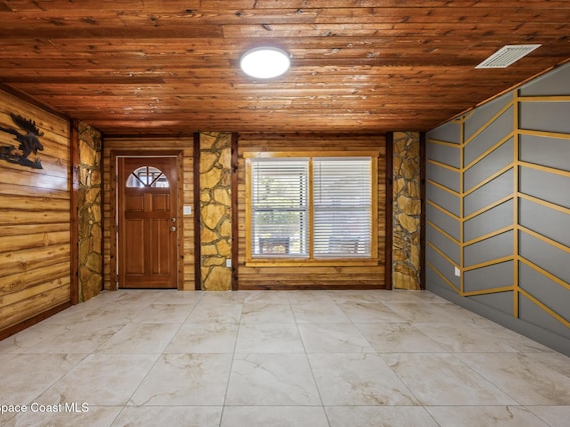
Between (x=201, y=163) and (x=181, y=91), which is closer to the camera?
(x=181, y=91)

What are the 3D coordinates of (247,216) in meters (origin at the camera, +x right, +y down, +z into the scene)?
(-0.61, 0.05, 4.41)

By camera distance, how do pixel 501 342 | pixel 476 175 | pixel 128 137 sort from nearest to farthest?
pixel 501 342 → pixel 476 175 → pixel 128 137

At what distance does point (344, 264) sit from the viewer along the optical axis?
14.7 ft

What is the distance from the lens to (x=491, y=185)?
10.6ft

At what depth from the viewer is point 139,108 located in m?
3.28

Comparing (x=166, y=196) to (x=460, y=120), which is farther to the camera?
(x=166, y=196)

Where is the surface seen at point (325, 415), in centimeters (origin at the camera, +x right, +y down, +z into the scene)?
(24, 123, 167)

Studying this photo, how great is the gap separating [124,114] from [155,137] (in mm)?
902

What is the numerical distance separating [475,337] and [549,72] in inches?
101

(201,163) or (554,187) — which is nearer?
(554,187)

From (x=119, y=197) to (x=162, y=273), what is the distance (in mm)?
1432

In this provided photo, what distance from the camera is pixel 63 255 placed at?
3392 mm

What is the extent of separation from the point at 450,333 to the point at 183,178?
4084 mm

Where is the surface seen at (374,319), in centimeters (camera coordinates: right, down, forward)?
(104, 124, 324)

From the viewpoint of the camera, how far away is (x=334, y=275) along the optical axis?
177 inches

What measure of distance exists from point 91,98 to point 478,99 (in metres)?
4.36

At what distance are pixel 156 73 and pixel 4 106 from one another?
164 cm

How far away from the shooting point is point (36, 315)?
295 cm

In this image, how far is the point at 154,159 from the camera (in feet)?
14.4

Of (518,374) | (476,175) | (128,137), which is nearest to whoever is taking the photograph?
(518,374)

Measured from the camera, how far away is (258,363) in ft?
7.26

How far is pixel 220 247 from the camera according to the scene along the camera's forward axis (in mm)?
4395
